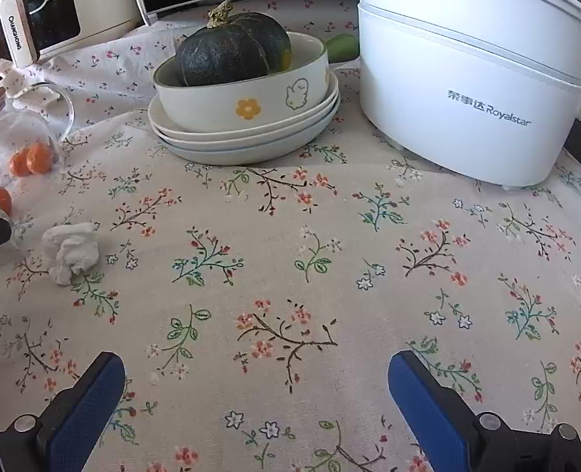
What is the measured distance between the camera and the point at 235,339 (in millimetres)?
164

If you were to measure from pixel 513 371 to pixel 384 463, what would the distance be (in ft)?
0.30

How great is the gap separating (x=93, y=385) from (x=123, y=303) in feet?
0.38

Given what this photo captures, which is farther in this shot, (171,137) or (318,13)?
(318,13)

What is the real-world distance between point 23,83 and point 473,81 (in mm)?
558

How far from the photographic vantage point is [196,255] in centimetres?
20.4

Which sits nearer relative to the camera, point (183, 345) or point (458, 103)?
point (183, 345)

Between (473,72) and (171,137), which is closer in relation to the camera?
(473,72)

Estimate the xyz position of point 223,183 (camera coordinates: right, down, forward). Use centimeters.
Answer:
(-5.1, -4.1, 24.4)

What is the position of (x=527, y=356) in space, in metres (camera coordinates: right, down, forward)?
(0.144, 0.066, 0.144)

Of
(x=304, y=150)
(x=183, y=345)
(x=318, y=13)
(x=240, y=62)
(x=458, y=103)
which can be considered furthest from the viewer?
(x=318, y=13)

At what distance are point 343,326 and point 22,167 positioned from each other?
387 mm

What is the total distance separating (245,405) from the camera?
0.14 m

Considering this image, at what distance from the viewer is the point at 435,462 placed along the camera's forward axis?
0.217 feet

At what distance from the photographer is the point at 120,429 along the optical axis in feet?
0.42

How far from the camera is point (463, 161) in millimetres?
223

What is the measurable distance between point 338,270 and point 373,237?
36 millimetres

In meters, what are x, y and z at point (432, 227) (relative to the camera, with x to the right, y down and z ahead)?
(0.099, -0.007, 0.210)

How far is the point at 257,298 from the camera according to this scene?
0.18m

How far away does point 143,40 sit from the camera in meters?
0.32

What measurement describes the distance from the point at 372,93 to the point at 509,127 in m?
0.12

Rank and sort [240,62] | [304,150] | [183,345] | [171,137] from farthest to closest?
[304,150], [171,137], [240,62], [183,345]

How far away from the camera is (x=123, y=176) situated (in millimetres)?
271
